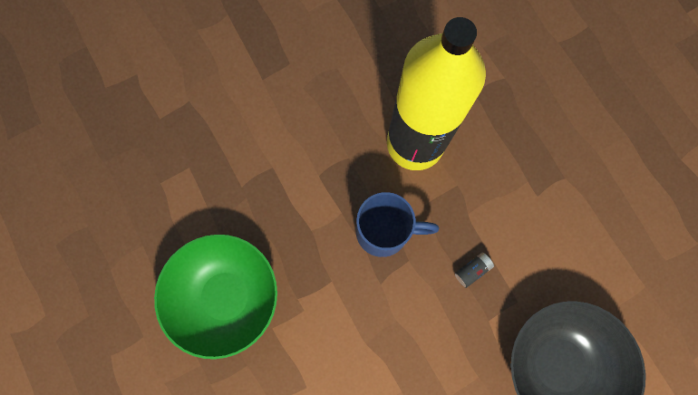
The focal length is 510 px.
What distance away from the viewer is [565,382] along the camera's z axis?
0.690m

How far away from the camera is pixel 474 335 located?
70.7cm

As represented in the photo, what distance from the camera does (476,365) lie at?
0.698 m

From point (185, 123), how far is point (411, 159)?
1.141 ft

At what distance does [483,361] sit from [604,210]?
285mm

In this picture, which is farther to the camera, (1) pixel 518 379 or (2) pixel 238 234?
(2) pixel 238 234

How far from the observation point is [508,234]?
73.9 centimetres

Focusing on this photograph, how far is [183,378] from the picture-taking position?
0.693 metres

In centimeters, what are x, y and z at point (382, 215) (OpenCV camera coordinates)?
(5.0, 2.6, 74.0)

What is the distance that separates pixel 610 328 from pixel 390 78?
474 mm

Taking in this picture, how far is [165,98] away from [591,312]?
68.8cm

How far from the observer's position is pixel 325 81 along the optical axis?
79.0 centimetres

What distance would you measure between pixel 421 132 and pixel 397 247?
0.151 metres

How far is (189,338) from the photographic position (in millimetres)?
676

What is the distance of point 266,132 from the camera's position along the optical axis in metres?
0.772

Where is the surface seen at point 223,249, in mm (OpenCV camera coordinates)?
(-176, 73, 708)

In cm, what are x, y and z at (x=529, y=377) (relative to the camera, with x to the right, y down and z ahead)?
(24.6, 24.5, 68.8)

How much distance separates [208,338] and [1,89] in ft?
1.669

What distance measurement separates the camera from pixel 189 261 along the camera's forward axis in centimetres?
70.1
